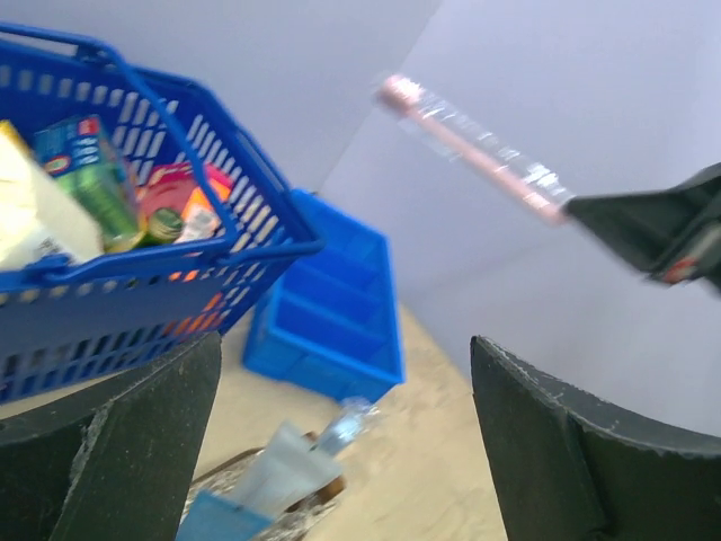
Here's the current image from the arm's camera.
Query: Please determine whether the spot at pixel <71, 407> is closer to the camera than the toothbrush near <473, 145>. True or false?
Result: true
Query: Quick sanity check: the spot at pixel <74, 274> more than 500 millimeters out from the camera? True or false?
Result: false
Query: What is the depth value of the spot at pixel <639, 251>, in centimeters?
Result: roughly 33.8 centimeters
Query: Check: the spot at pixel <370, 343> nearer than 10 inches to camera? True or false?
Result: false
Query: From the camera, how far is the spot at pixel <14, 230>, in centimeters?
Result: roughly 25.0 centimeters
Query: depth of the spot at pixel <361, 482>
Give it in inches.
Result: roughly 20.6 inches
